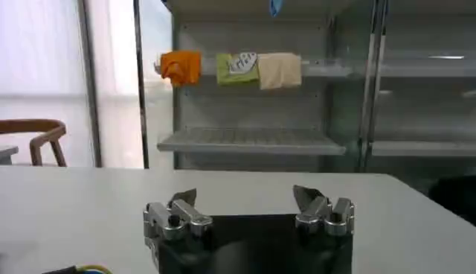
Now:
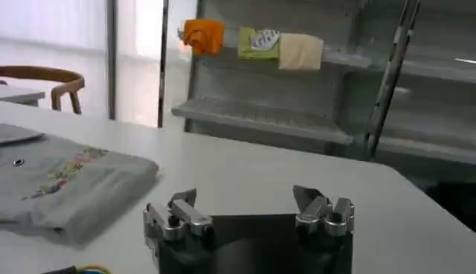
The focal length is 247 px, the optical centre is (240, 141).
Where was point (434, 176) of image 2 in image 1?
[433, 175]
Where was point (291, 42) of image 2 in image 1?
[269, 62]
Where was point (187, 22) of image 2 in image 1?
[162, 56]
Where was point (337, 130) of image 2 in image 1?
[328, 142]
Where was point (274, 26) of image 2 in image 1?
[250, 49]
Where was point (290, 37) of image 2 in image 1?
[267, 57]
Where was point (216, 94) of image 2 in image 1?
[202, 123]
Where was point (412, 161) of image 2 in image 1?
[409, 162]
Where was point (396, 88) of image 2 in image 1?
[380, 92]
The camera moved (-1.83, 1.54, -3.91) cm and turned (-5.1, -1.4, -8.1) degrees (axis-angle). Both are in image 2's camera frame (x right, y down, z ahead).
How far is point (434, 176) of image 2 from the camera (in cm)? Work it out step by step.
Same point in image 1: (433, 175)
Lens distortion: small
Without the rotation = (433, 175) rotated by (5.1, 1.4, 8.1) degrees = (435, 181)
Shift in y = 181 − 176 = 5 px, too small to triangulate
Estimated depth ≈ 135.4 cm
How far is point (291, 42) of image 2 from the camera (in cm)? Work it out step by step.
Same point in image 1: (269, 62)
Lens distortion: small
Without the rotation = (269, 62) rotated by (5.1, 1.4, 8.1) degrees = (289, 42)
Shift in x = 289 − 291 = -2 px, too small to triangulate
Estimated depth ≈ 109.0 cm
